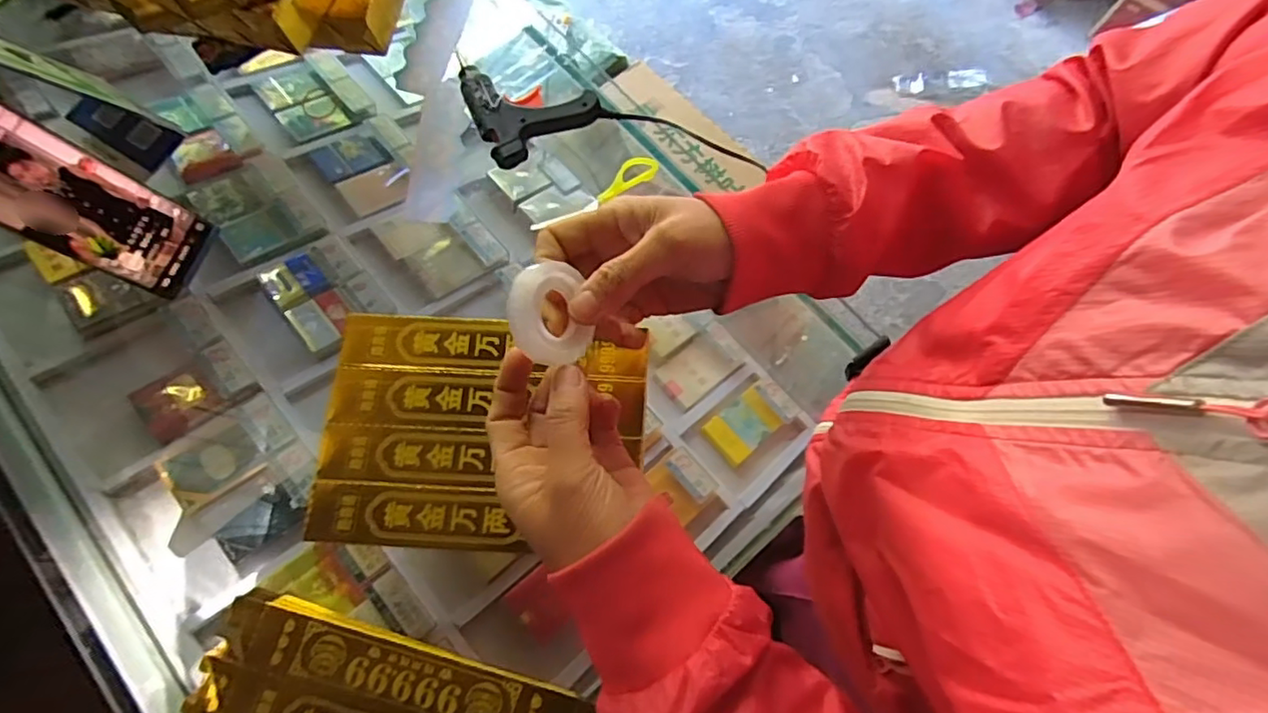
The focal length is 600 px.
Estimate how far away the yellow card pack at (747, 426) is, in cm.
67.4
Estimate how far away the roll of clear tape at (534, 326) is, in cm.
29.9
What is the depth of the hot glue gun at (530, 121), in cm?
55.1
